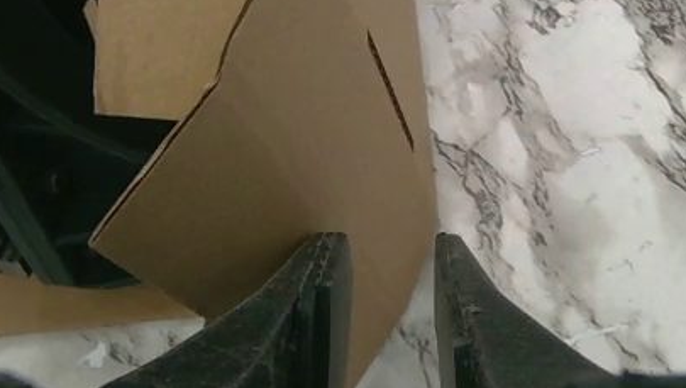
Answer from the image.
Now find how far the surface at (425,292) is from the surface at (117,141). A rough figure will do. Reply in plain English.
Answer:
As the crow flies, the surface at (117,141) to the surface at (425,292) is 10 cm.
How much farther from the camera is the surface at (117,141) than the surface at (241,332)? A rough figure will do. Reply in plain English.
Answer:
From the camera, the surface at (117,141) is more distant than the surface at (241,332) by 7 cm.
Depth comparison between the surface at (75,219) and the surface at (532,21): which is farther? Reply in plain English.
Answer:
Ranking the surface at (75,219) and the surface at (532,21) by depth, the farther comes out as the surface at (532,21).
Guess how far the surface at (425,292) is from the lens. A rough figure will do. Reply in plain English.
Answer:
From the lens, the surface at (425,292) is about 22 cm away.
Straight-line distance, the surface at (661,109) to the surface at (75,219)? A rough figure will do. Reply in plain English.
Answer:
Between the surface at (661,109) and the surface at (75,219), the distance is 18 cm.
